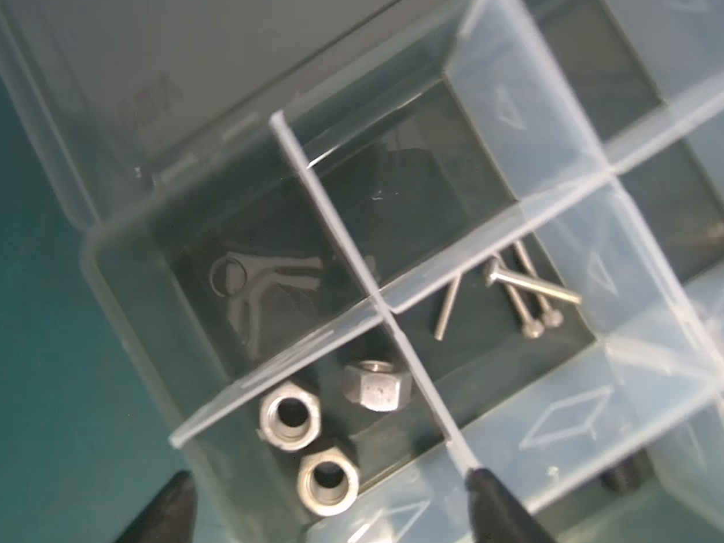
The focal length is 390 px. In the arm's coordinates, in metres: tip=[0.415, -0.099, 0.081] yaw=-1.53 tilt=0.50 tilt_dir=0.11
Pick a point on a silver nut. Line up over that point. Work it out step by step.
Silver nut: at (377, 385)
Going straight down, the gripper lands at: (332, 411)
Offset right in the image ≈ 0.017 m
Offset up in the image ≈ 0.015 m
Image right, in the arm's axes = (cos(yaw), sin(yaw)) = (cos(-1.53), sin(-1.53)) = (0.041, -0.999)
Image up, in the arm's axes = (-sin(yaw), cos(yaw)) = (0.999, 0.041)
Move = offset right × image right + offset up × image up = 0.017 × (0.041, -0.999) + 0.015 × (0.999, 0.041) = (0.016, -0.016) m
New position = tip + move = (0.415, -0.099) + (0.016, -0.016) = (0.431, -0.115) m
Length of the move = √(0.016² + (-0.016)²) = 0.023 m
Lined up to begin with (within 0.02 m)? 0.023 ≥ 0.02, so no
